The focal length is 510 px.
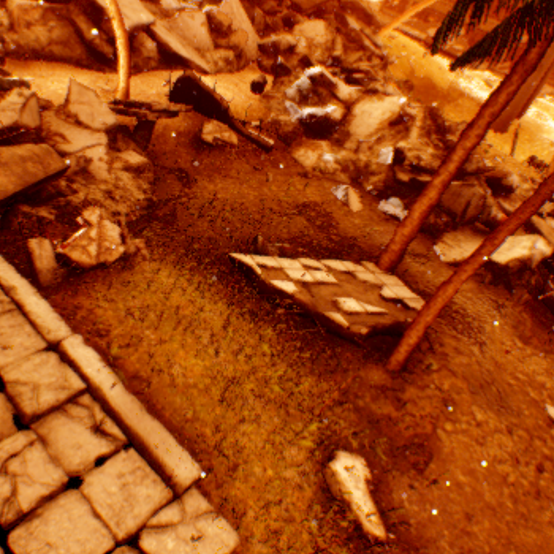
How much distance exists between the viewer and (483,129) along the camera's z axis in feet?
30.9

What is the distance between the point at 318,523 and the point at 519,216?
529 centimetres

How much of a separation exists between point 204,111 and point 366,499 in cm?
1187

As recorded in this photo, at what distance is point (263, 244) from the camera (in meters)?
11.3

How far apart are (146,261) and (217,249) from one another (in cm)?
233

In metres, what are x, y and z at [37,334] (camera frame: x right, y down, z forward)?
(-3.30, 0.77, 6.77)

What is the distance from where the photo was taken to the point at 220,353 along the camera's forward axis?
7.97 metres

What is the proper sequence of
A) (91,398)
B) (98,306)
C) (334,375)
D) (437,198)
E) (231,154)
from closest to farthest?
(91,398) → (98,306) → (334,375) → (437,198) → (231,154)

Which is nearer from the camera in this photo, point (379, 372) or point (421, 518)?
point (421, 518)

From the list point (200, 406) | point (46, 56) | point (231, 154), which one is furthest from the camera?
point (46, 56)

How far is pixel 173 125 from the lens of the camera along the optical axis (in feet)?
47.6

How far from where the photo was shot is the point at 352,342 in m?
9.44

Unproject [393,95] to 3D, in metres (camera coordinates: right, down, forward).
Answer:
(4.20, -6.70, 18.44)

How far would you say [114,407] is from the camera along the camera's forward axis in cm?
636

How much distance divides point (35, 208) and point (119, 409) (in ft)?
15.3

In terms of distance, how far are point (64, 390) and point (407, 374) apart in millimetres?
6204

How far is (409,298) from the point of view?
11.0 meters

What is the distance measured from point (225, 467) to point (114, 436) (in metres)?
1.44

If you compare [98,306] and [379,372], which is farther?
[379,372]

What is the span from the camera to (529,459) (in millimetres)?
9793

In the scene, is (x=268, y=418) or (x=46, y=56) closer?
(x=268, y=418)

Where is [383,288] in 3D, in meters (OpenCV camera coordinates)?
(2.23, 0.20, 11.13)

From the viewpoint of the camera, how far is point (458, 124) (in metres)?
20.7
